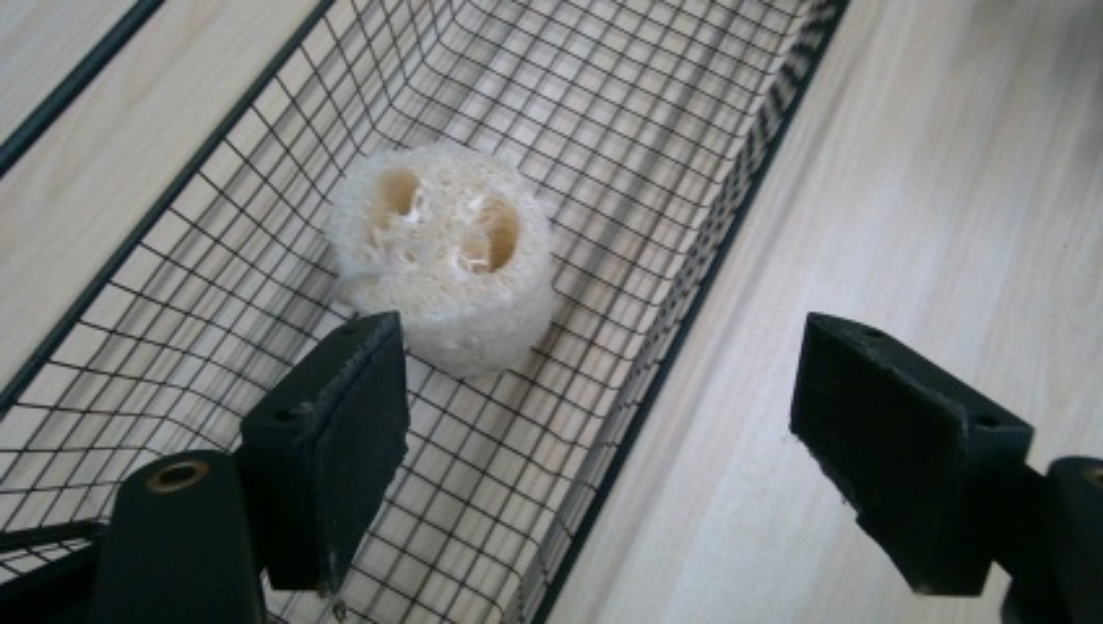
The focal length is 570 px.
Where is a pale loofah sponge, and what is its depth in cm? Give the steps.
Position in the image: (438, 232)
Opposite edges: (338, 266), (551, 257)
Size in pixels = √((551 - 338)² + (266 - 257)²) = 213 px
True size ≈ 5.7 cm
Distance = focal length · true size / size in pixels = 570 · 5.7 / 213 = 15.3 cm
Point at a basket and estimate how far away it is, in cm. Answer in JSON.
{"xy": [630, 97], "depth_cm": 26.3}
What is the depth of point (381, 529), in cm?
21.0
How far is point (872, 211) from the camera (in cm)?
25.7
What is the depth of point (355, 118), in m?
0.251
